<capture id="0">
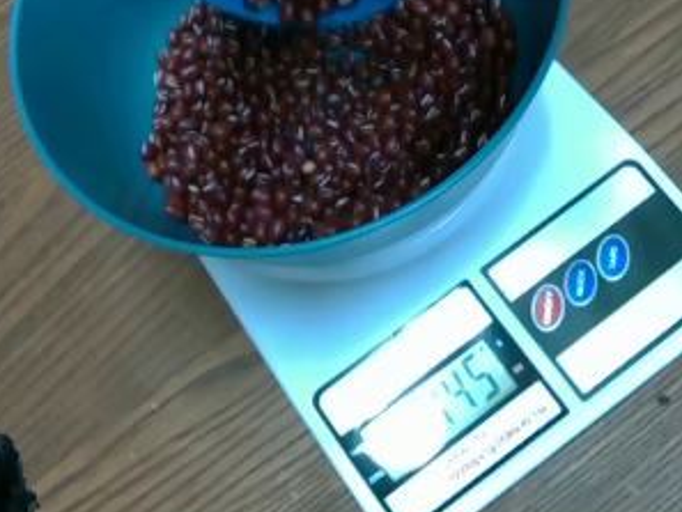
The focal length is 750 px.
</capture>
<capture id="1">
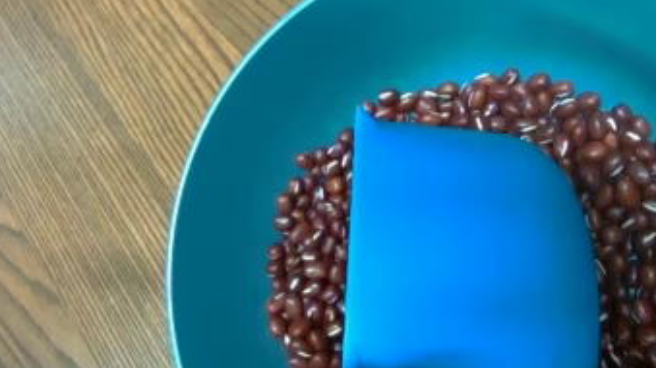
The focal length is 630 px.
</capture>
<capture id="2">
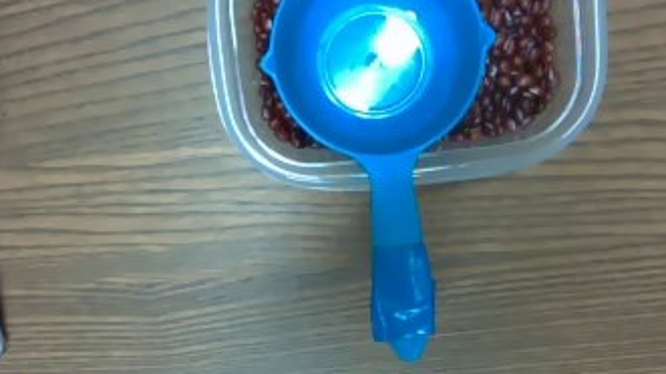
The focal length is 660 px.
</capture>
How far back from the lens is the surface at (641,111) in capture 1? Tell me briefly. Estimated at 184 mm.
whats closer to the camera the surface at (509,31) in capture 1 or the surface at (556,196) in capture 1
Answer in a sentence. The surface at (556,196) in capture 1 is nearer the lens.
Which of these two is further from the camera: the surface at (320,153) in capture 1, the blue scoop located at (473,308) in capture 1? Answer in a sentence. I think the surface at (320,153) in capture 1.
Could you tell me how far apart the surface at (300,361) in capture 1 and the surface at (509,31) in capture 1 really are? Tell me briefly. Looks like 123 mm.
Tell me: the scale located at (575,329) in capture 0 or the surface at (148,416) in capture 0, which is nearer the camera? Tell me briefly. The scale located at (575,329) in capture 0, I think.
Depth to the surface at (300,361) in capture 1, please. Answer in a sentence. The depth is 204 mm.
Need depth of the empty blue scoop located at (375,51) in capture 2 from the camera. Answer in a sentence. The camera is 303 mm from the empty blue scoop located at (375,51) in capture 2.
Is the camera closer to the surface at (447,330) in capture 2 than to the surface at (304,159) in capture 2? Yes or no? no
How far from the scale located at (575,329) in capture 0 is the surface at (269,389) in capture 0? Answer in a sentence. It's about 114 mm.
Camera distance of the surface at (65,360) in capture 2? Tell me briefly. Depth: 365 mm.
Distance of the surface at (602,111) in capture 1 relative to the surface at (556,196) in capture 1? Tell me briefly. About 78 mm.
